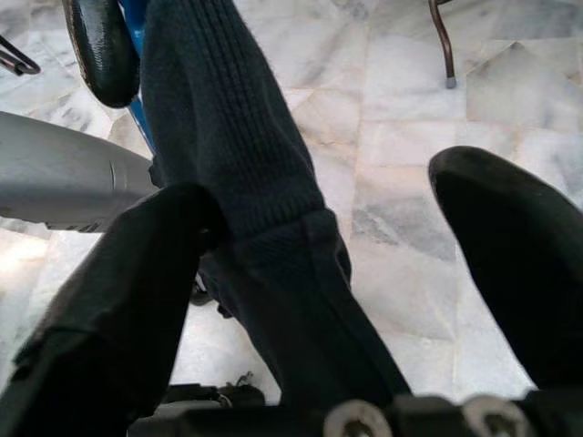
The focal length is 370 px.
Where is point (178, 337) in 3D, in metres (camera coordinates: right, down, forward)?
(-0.024, 0.026, 0.076)

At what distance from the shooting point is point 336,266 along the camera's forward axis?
83mm

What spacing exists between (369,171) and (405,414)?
91.9 centimetres

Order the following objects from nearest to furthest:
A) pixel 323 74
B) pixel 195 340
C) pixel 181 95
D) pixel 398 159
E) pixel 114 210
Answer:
pixel 181 95 → pixel 114 210 → pixel 195 340 → pixel 398 159 → pixel 323 74

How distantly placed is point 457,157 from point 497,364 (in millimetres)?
816

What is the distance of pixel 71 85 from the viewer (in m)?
1.139

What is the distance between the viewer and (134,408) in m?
0.069

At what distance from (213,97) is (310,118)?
98.5 cm

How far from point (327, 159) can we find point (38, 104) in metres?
0.911

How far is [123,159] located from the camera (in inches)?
13.58

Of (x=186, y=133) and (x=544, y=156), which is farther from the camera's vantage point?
(x=544, y=156)

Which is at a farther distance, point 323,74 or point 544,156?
point 323,74

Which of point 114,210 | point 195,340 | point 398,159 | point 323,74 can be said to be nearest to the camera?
point 114,210

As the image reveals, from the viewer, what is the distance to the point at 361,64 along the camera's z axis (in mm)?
1083

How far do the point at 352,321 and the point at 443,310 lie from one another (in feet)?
2.626

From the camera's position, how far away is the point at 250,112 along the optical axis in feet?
0.266

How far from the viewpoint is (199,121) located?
8.8 cm

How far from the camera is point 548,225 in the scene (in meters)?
0.065

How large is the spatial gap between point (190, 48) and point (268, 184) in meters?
0.034

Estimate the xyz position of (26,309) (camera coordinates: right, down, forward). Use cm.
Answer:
(-64.0, 23.0, 87.2)

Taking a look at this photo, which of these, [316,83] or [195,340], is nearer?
[195,340]

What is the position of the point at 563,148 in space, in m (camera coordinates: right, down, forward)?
(0.666, -0.162, 0.902)

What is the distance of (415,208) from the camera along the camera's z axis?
89.2cm
